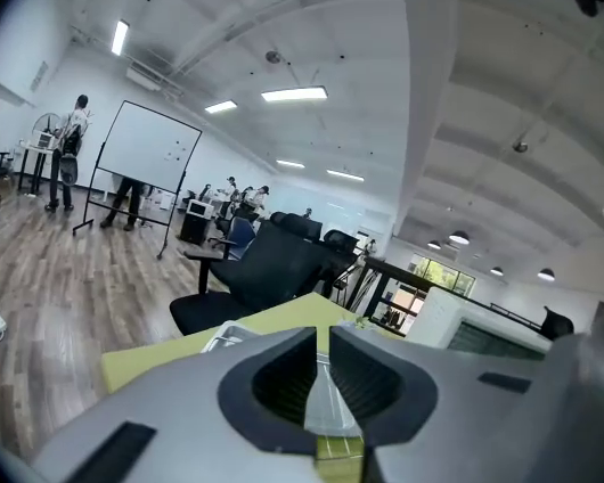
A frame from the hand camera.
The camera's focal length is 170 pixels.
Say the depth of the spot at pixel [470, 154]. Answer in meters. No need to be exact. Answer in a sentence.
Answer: The spot at pixel [470, 154] lies at roughly 2.23 meters from the camera.
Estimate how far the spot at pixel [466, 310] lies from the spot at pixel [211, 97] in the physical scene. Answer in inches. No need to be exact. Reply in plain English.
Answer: Straight-line distance, the spot at pixel [211, 97] to the spot at pixel [466, 310]: 224 inches.
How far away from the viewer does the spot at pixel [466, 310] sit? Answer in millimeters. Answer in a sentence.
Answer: The depth of the spot at pixel [466, 310] is 247 millimeters.
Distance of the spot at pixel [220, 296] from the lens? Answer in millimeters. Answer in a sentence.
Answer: The spot at pixel [220, 296] has a depth from the camera of 1051 millimeters.
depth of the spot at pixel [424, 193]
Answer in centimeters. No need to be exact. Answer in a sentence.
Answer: The spot at pixel [424, 193] lies at roughly 406 centimeters from the camera.
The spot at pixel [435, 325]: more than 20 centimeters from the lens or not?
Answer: Yes.
